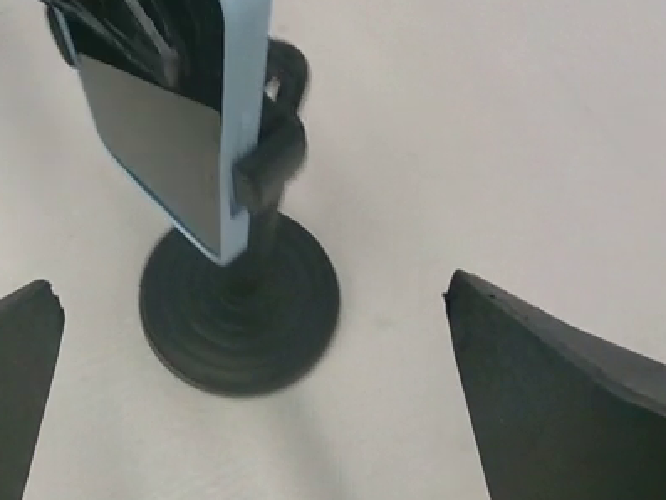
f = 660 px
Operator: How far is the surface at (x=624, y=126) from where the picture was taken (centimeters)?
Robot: 47.9
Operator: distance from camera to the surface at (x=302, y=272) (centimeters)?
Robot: 37.4
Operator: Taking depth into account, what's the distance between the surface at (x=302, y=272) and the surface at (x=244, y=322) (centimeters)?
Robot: 4.6
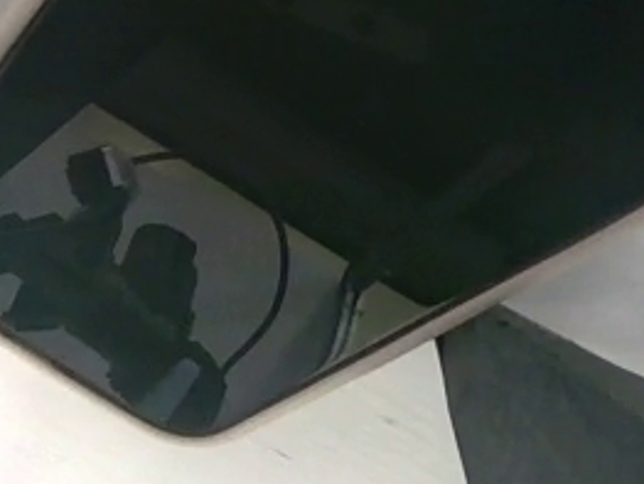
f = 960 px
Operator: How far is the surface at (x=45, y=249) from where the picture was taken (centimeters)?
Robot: 14.7
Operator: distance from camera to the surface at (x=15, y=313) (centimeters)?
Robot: 16.0
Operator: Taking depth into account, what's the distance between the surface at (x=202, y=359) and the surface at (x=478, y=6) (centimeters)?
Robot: 7.8
